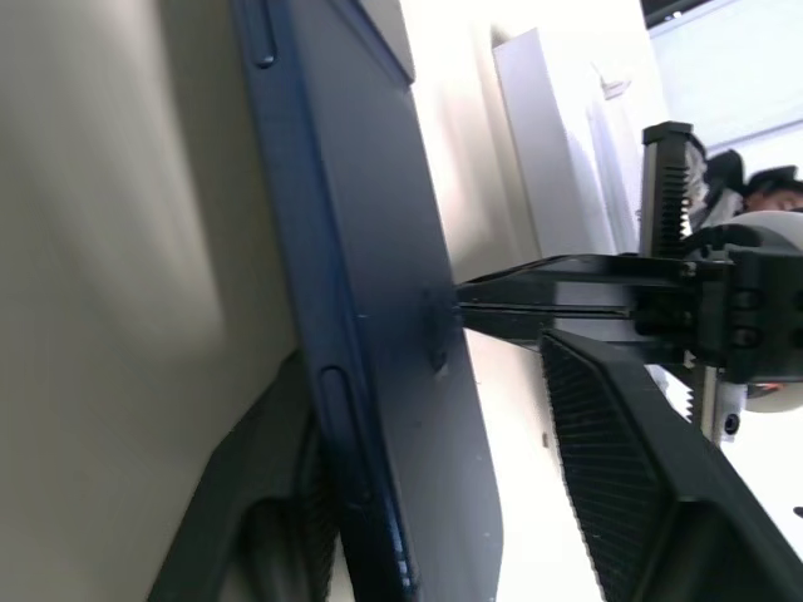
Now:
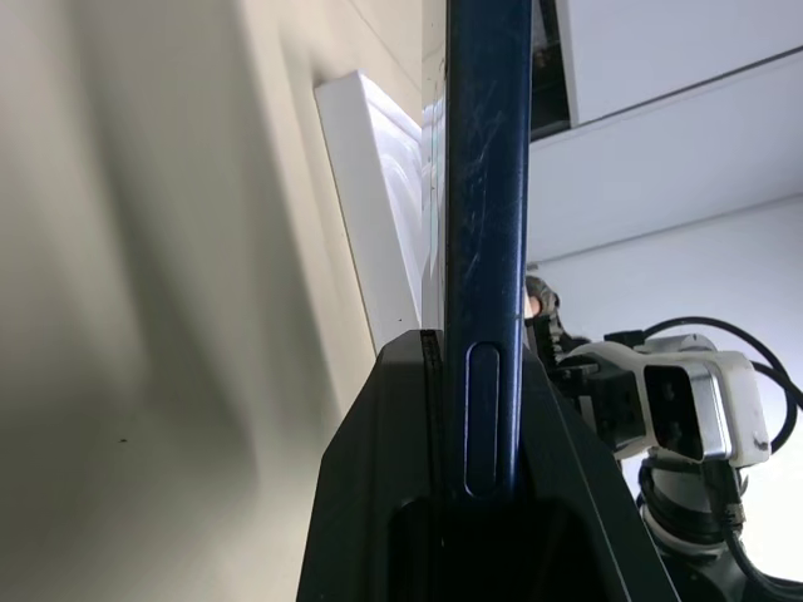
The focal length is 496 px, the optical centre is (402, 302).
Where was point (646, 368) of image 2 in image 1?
out of view
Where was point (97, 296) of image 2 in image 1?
hidden
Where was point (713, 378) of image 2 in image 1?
out of view
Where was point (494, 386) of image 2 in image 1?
on the gripper
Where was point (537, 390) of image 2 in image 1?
on the gripper
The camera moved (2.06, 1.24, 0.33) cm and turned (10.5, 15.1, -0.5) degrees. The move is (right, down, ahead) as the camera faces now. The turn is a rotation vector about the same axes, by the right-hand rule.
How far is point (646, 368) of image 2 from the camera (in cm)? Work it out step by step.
Same point in image 1: out of view, so can't triangulate
Estimated depth: about 22.6 cm
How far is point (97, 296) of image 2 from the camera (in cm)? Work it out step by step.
Same point in image 1: hidden, so can't triangulate
Estimated depth: about 10.6 cm
